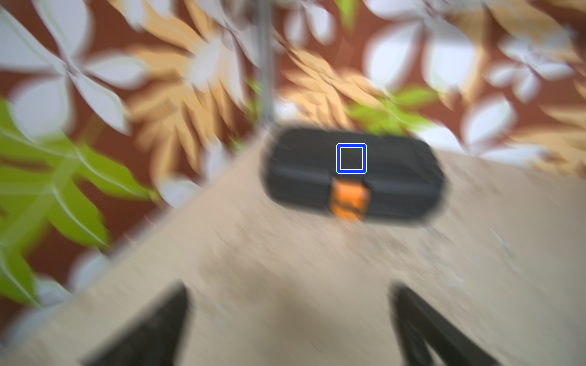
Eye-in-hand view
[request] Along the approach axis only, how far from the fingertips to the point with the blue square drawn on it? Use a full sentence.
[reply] Projected onto the approach axis, the distance from the fingertips to the point with the blue square drawn on it comes to 200mm.
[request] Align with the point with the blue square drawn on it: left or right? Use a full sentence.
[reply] To grasp the point with the blue square drawn on it, the jaws have to slide right.
